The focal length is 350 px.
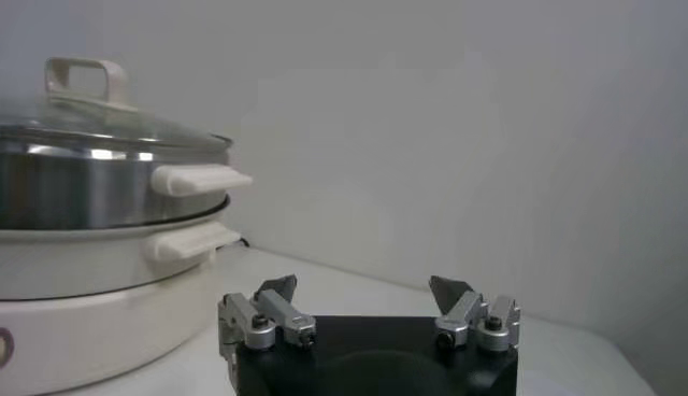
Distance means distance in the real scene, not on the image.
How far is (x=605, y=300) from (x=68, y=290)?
26.28 inches

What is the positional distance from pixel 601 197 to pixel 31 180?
25.70 inches

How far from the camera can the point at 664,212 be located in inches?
19.50

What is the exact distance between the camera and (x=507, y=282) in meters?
0.57

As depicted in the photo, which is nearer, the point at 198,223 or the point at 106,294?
the point at 106,294

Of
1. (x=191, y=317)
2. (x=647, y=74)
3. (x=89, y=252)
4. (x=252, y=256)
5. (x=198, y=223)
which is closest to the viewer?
(x=89, y=252)

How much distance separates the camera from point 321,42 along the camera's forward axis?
24.11 inches

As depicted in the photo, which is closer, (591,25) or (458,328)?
(458,328)

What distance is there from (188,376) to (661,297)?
640mm

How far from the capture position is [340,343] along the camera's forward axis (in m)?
0.15

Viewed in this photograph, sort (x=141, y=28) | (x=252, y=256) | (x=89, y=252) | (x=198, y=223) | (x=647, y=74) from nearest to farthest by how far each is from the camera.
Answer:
(x=89, y=252), (x=198, y=223), (x=647, y=74), (x=252, y=256), (x=141, y=28)

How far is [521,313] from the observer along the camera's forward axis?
569mm

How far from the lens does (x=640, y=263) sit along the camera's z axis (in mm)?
512

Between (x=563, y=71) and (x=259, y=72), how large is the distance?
50.2cm

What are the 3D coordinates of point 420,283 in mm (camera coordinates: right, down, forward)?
(126, 145, 608)

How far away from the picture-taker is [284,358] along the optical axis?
0.14 meters

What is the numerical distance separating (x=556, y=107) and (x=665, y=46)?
0.15 metres

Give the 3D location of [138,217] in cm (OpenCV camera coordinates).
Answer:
(-16.9, 1.5, 28.1)

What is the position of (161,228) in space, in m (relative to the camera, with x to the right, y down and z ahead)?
(-0.158, 0.025, 0.297)

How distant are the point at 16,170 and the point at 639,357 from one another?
2.539 feet

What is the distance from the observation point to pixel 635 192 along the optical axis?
0.50 m

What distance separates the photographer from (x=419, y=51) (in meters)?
0.56
